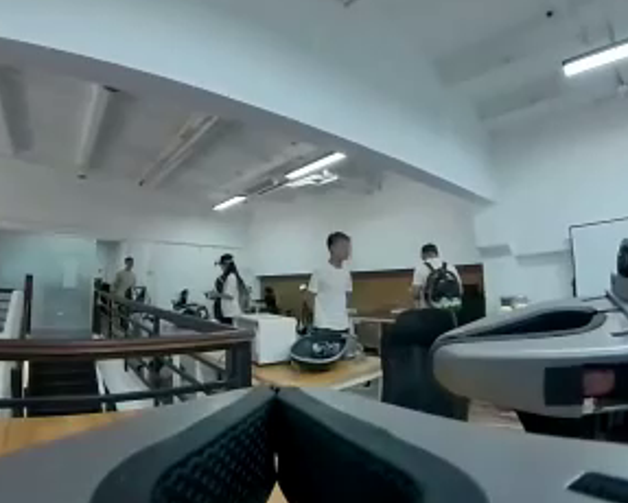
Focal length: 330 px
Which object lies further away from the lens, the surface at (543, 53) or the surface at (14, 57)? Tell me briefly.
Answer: It would be the surface at (543, 53).
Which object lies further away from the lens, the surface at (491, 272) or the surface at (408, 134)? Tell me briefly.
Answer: It would be the surface at (491, 272).
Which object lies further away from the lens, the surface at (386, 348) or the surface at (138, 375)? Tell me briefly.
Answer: It would be the surface at (138, 375).
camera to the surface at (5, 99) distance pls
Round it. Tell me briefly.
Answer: The depth is 2.8 m.
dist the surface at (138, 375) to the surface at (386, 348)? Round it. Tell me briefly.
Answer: ~2.8 m
